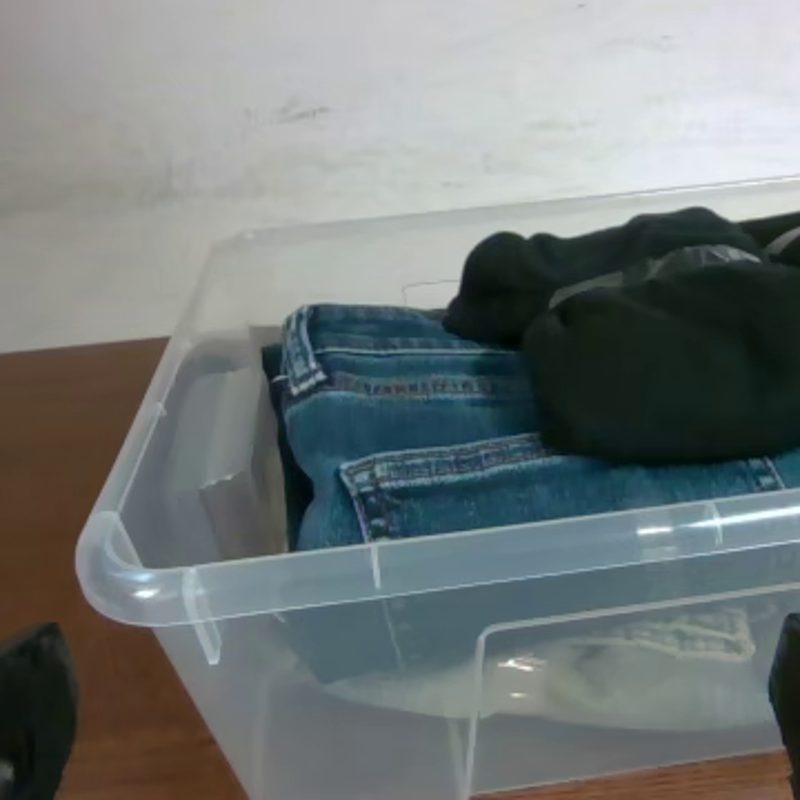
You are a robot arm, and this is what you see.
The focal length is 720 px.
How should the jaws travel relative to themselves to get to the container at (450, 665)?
Right 0.007 m; down 0.087 m; forward 0.082 m.
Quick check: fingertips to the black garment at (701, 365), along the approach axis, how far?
0.150 m.
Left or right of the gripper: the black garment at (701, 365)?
Right.
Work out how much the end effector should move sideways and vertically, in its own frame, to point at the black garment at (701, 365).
Right 0.091 m; down 0.022 m.
